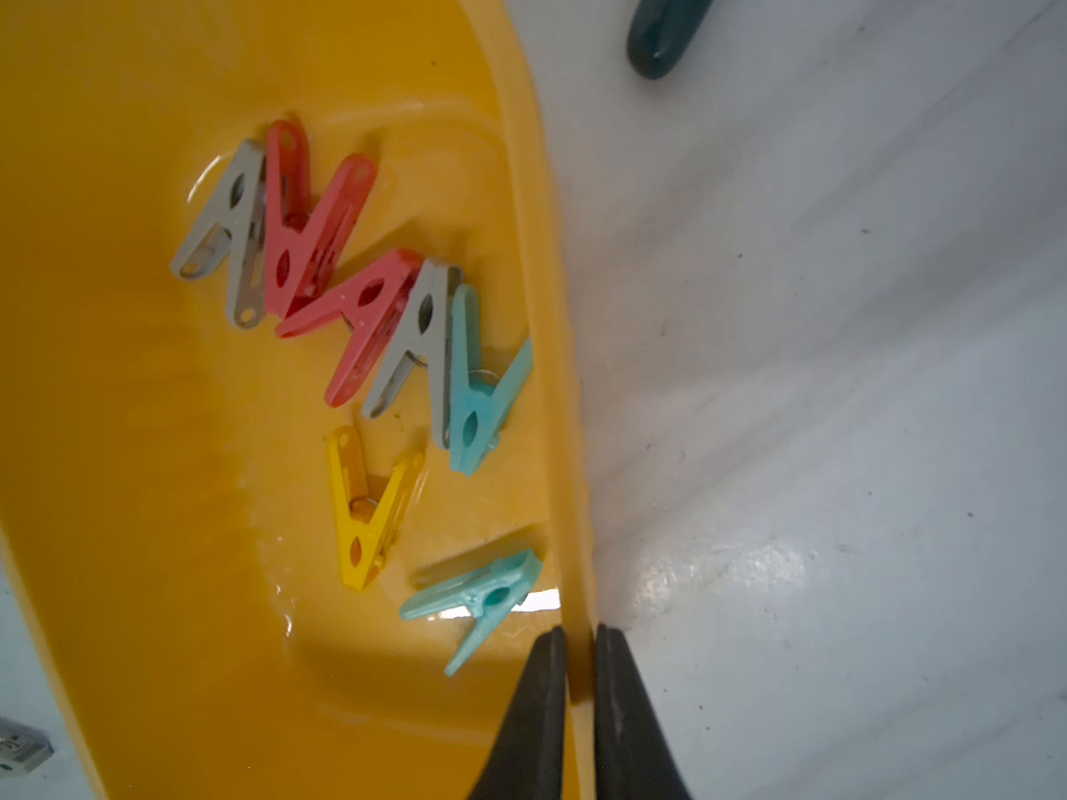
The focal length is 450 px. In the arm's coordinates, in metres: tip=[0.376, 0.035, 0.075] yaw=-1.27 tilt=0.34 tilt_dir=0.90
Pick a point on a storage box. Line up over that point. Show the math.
Storage box: at (131, 415)
Spot straight below the gripper: (620, 524)
Offset right in the image ≈ -0.166 m
Offset up in the image ≈ 0.034 m
Image right, in the arm's axes = (cos(yaw), sin(yaw)) = (cos(-1.27), sin(-1.27)) = (0.296, -0.955)
Image up, in the arm's axes = (-sin(yaw), cos(yaw)) = (0.955, 0.296)
Move = offset right * image right + offset up * image up = -0.166 * (0.296, -0.955) + 0.034 * (0.955, 0.296) = (-0.017, 0.169) m
Target = tip + move = (0.376, 0.035) + (-0.017, 0.169) = (0.359, 0.204) m
Distance to move = sqrt((-0.017)^2 + 0.169^2) = 0.170 m
Lined up to begin with (within 0.02 m)? 0.170 >= 0.02, so no
